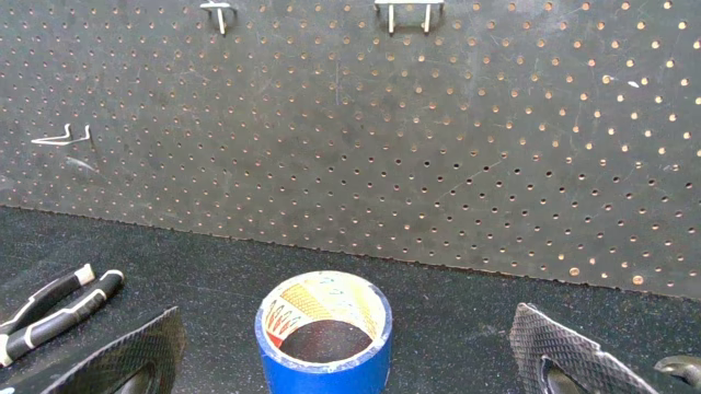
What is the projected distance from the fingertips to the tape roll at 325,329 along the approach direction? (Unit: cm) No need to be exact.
13 cm
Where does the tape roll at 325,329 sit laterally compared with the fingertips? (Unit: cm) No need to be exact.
Left: 2 cm
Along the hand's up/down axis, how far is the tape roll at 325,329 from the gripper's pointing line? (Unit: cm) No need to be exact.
Down: 16 cm
